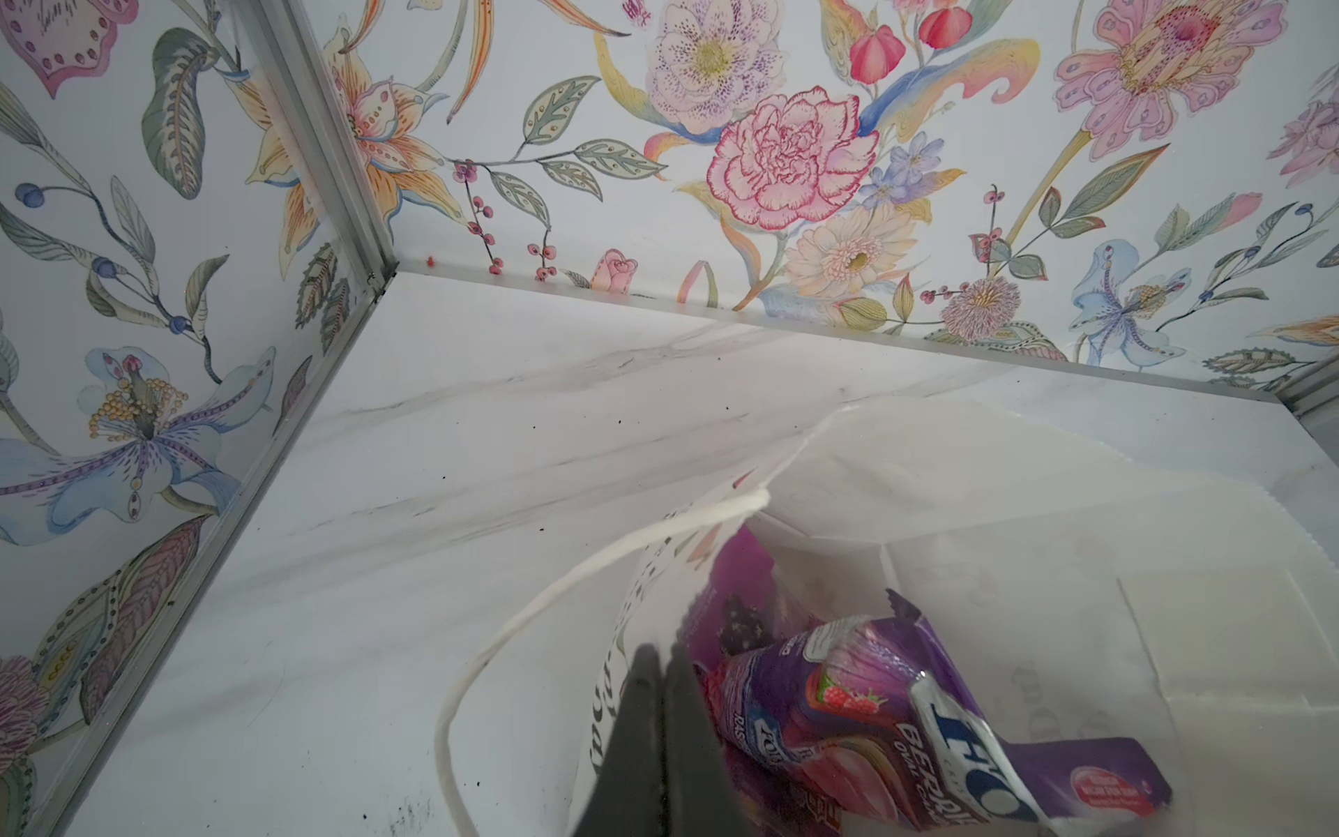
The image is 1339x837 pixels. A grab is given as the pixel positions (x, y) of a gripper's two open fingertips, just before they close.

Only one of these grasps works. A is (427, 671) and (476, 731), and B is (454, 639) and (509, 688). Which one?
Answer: B

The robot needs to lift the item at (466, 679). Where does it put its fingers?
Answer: [[485, 628], [512, 663]]

